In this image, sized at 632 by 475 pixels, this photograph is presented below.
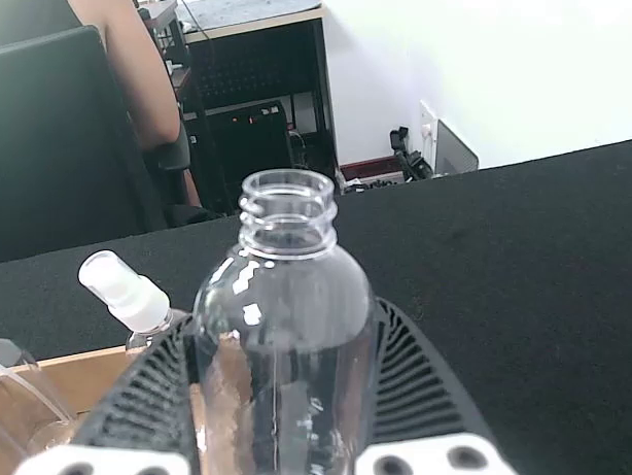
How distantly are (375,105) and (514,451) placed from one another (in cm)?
139.1

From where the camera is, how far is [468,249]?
36.5 centimetres

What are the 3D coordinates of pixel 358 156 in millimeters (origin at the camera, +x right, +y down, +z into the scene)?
(150, -286, 1644)

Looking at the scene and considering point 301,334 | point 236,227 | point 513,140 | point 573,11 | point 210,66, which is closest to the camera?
point 301,334

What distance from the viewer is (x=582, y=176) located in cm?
40.6

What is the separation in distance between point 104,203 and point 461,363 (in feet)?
1.855

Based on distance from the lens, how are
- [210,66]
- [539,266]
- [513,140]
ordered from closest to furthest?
[539,266], [513,140], [210,66]

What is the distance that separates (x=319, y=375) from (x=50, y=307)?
14.83 inches

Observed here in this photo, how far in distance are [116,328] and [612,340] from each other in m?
0.348

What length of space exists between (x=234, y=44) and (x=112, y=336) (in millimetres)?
1283

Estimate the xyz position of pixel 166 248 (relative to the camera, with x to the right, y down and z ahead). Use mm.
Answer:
(-140, 11, 437)

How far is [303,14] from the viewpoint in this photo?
1.358m

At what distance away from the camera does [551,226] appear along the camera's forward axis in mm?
369

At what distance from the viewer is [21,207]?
652 millimetres

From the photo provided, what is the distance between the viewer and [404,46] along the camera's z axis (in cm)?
143.6

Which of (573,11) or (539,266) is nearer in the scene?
(539,266)

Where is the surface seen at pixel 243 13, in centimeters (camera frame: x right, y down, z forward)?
(-22.3, -68.5, 143.3)

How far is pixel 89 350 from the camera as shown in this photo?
14.13 inches

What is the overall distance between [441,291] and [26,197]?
587 millimetres

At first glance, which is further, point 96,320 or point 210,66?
point 210,66

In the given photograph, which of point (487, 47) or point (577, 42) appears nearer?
point (577, 42)

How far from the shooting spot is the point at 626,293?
310 mm

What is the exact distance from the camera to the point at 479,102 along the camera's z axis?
1008 millimetres
